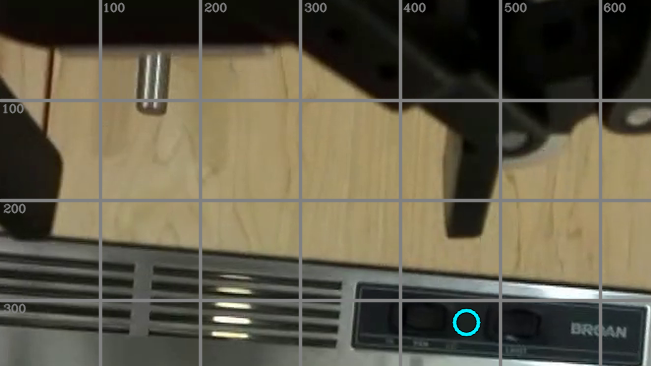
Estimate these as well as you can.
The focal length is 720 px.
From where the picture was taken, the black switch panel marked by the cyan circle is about 33 cm away.
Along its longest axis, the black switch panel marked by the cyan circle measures 14 cm.
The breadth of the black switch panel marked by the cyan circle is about 3 cm.
